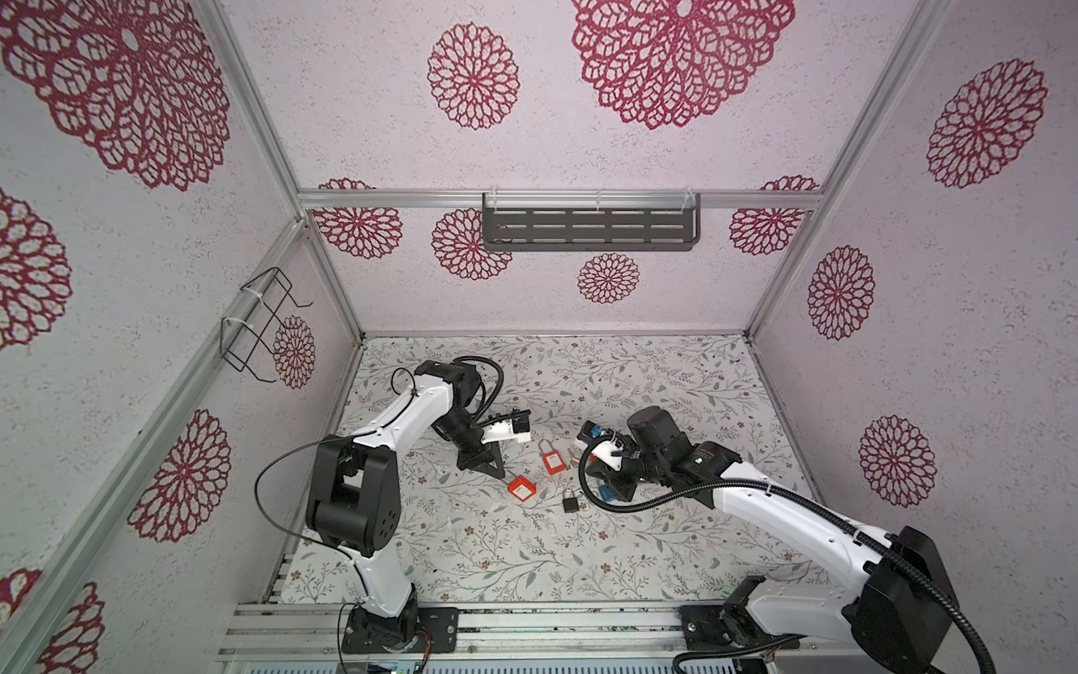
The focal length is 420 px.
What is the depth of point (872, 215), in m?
0.849
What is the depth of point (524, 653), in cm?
74.1
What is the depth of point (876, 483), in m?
0.844
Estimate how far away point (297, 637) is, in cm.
76.4
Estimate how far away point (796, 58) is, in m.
0.757
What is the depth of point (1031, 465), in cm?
58.0
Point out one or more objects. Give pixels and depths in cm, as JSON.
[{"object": "aluminium base rail", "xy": [644, 631], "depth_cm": 77.0}]
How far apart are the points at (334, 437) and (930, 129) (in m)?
1.062
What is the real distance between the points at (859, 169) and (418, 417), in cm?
101.2
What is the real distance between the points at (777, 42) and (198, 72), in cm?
98.9
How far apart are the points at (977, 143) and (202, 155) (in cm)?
123.6
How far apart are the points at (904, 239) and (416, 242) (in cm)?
102.0
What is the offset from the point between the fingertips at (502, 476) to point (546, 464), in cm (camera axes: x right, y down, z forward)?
9.0, 0.5, 13.6
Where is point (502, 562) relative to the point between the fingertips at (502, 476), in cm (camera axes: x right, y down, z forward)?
0.0, 17.5, 1.3
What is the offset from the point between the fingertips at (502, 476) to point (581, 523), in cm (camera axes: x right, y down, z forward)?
16.4, 11.6, 6.6
